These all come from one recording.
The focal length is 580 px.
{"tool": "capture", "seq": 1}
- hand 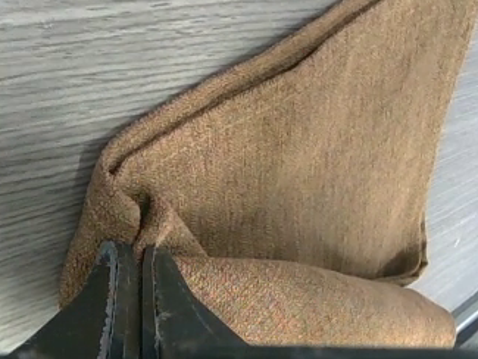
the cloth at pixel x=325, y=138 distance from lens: 8.6 inches
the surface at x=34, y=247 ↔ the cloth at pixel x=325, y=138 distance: 4.6 inches
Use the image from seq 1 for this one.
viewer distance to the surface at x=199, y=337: 3.3 inches
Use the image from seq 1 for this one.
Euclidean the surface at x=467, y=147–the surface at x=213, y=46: 9.5 inches
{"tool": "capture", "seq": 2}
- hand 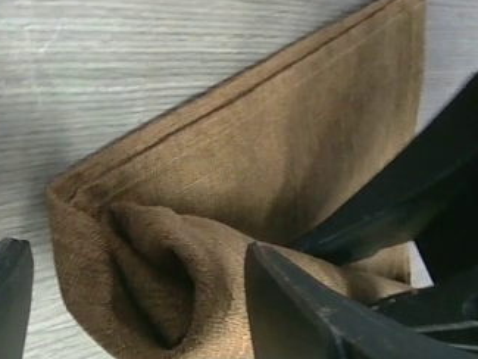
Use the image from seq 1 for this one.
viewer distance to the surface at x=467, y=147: 14.0 inches
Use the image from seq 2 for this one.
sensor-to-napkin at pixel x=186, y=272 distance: 6.6 inches
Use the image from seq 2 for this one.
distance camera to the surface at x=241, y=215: 9.0 inches
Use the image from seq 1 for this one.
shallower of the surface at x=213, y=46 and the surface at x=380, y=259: the surface at x=213, y=46
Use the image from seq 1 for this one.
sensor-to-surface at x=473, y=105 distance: 13.0 inches
